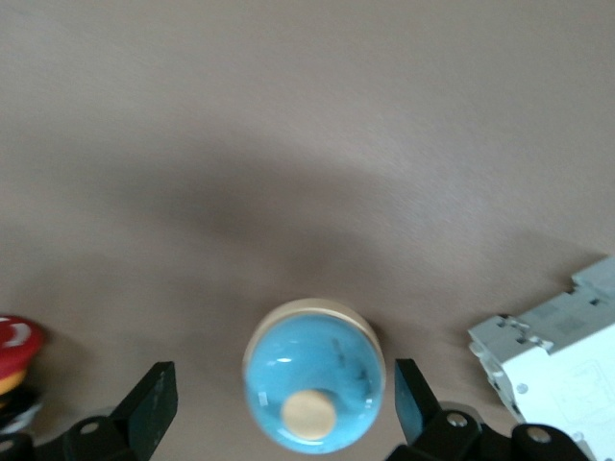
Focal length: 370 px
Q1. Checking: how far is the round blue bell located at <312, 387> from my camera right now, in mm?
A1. 141 millimeters

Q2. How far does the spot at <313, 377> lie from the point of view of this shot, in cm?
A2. 14.2 centimeters

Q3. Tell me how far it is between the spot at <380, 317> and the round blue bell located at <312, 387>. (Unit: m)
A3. 0.049 meters

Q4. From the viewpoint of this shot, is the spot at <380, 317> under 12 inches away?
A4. Yes

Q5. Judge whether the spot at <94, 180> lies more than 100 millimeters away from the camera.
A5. Yes

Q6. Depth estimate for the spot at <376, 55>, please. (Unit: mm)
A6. 158 millimeters

